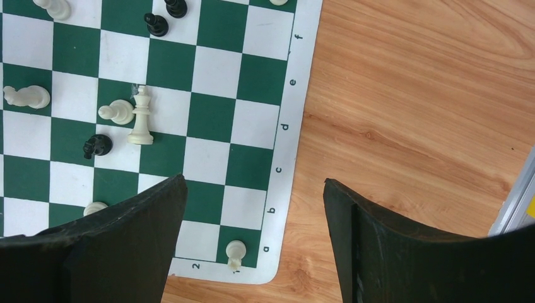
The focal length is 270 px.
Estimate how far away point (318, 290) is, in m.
0.258
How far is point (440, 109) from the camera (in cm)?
23.3
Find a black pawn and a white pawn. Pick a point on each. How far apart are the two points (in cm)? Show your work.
Black pawn: pixel (156, 23), depth ≈ 20.3 cm
White pawn: pixel (117, 113), depth ≈ 20.5 cm
Difference in the image plane ≈ 7.4 cm
Depth difference = 20.5 - 20.3 = 0.2 cm
Distance = sqrt(difference in the image plane^2 + depth difference^2) = sqrt(7.4^2 + 0.2^2) = 7.4 cm
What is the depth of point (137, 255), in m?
0.091
